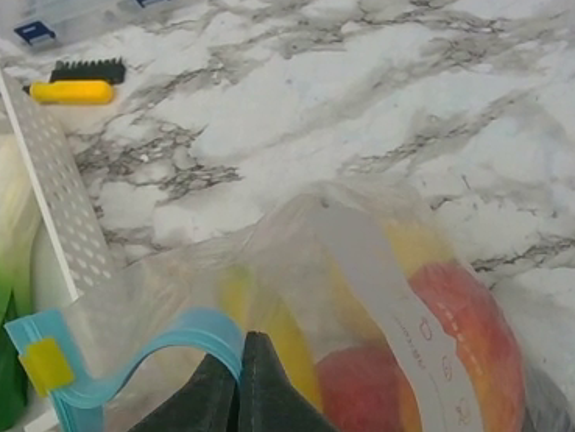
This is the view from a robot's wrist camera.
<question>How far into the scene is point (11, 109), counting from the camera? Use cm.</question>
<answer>44.4</answer>
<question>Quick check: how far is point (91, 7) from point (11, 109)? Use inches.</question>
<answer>5.1</answer>
